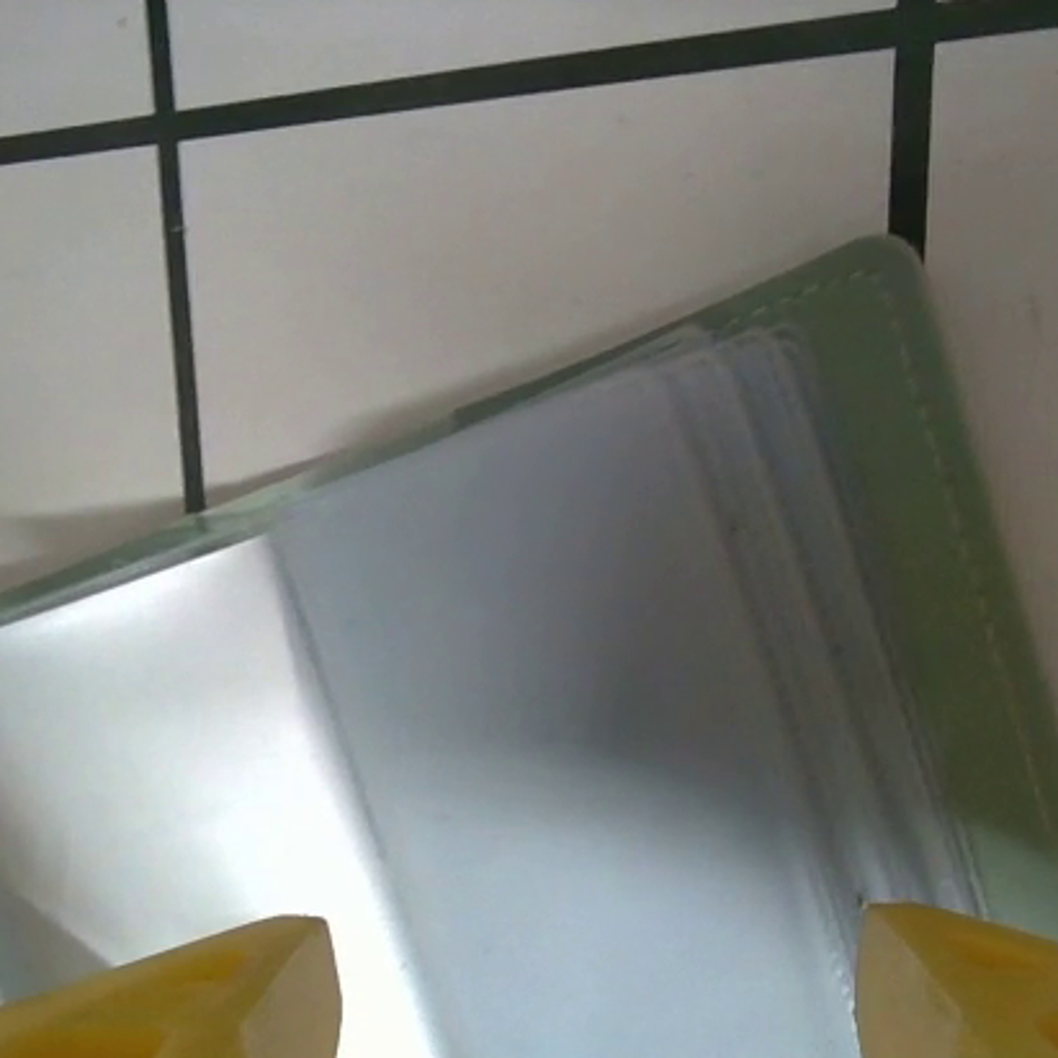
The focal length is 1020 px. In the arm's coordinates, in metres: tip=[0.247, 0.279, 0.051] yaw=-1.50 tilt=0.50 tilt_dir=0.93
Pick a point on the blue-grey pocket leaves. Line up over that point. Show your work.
Blue-grey pocket leaves: at (572, 734)
Going straight down, the gripper lands at: (707, 821)
Offset right in the image: about -0.018 m
Offset up in the image: about 0.010 m
Image right, in the arm's axes = (cos(yaw), sin(yaw)) = (cos(-1.50), sin(-1.50)) = (0.071, -0.997)
Image up, in the arm's axes = (-sin(yaw), cos(yaw)) = (0.997, 0.071)
Move = offset right * image right + offset up * image up = -0.018 * (0.071, -0.997) + 0.010 * (0.997, 0.071) = (0.009, 0.019) m
New position = tip + move = (0.247, 0.279) + (0.009, 0.019) = (0.256, 0.298) m
Length of the move = sqrt(0.009^2 + 0.019^2) = 0.021 m
Lined up to begin with (within 0.02 m)? 0.021 >= 0.02, so no
